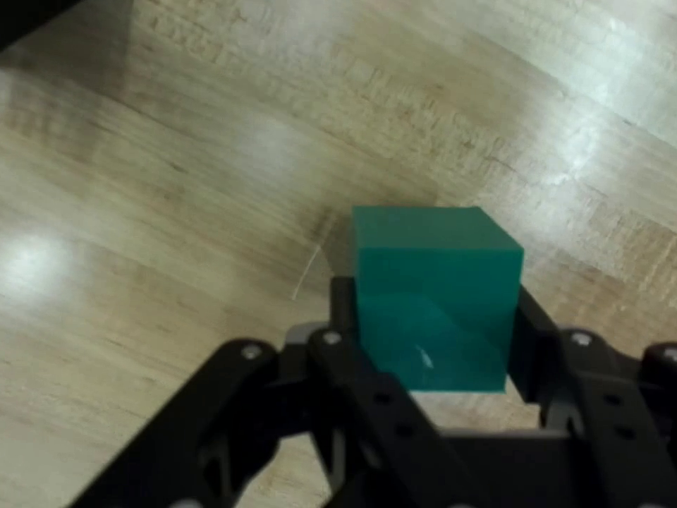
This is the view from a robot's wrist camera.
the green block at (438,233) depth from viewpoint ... 161 millimetres
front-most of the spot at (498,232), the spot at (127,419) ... The spot at (498,232)
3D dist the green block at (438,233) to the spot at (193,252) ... 94 millimetres
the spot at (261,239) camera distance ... 197 millimetres
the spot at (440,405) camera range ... 223 millimetres
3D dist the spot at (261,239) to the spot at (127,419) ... 97 millimetres
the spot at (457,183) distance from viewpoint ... 195 millimetres
